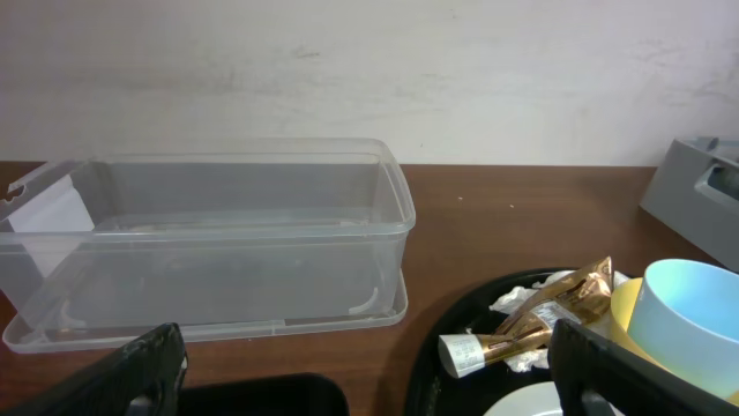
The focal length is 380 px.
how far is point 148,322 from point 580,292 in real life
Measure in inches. 13.9 in
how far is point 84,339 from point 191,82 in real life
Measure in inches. 15.3 in
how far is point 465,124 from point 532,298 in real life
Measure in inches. 14.7 in
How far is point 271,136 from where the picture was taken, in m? 0.601 m
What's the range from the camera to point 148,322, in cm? 30.4 cm
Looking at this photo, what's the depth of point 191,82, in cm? 55.0 cm
